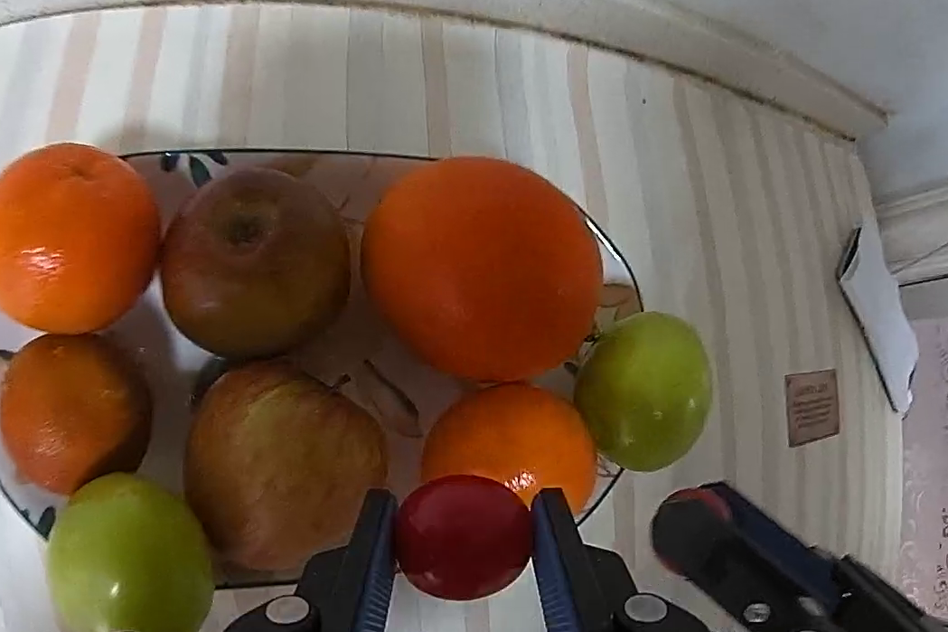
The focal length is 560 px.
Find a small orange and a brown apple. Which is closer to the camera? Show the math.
Small orange: at (509, 442), depth: about 17.7 cm
Brown apple: at (256, 261), depth: about 15.2 cm
Comparison: 15.2 < 17.7
Closer to the camera: brown apple
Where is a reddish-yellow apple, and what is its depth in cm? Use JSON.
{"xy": [286, 469], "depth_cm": 14.8}
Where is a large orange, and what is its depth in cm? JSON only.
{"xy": [480, 266], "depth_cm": 16.3}
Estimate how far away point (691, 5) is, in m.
0.26
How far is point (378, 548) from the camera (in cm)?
10.0
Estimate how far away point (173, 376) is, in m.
0.19
